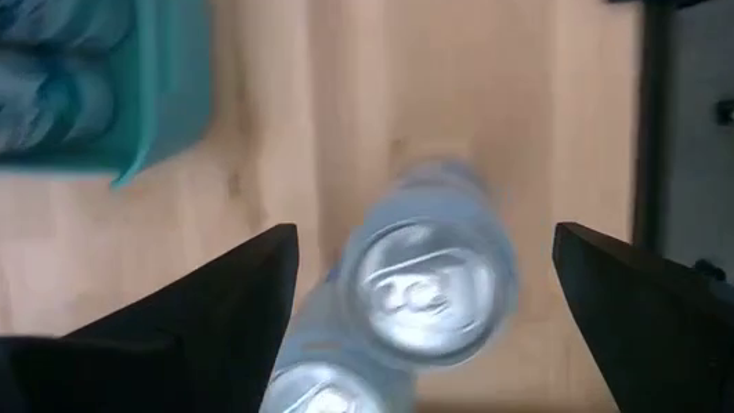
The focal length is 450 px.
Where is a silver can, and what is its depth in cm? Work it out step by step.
Pixel: (427, 283)
Endpoints: (363, 341), (493, 211)
Size in the image = sqrt((493 - 363)^2 + (341 - 211)^2) = 184 px
Physical size: about 6.6 cm
Depth = focal length * physical size / size in the image = 450 * 6.6 / 184 = 16.1 cm
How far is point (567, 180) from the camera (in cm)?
25.6
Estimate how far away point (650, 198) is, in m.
0.251
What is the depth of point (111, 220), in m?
0.299
